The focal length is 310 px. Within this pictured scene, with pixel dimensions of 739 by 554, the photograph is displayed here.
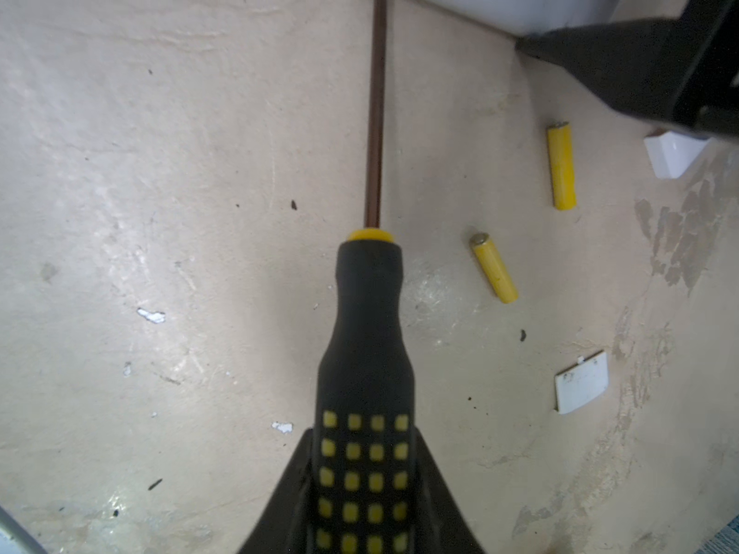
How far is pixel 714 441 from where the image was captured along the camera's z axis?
377 mm

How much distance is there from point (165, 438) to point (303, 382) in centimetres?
6.4

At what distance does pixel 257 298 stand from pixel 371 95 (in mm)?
94

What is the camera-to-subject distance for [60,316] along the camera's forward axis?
112 mm

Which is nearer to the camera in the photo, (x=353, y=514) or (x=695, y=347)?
(x=353, y=514)

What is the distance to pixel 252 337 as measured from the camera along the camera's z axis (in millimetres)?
141

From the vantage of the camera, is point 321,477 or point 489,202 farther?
point 489,202

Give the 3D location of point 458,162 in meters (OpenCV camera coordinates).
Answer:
(0.044, -0.053, 0.154)

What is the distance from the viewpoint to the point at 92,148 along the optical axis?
10.3cm

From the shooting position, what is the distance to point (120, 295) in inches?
4.63

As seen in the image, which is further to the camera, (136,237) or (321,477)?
(136,237)

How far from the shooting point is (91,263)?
0.11m

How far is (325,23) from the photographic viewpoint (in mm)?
117

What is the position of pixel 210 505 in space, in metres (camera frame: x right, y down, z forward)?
(-0.081, 0.109, 0.157)

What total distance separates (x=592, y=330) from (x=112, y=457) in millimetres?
293

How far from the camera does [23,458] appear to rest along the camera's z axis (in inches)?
4.75

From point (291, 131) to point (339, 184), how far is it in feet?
0.09
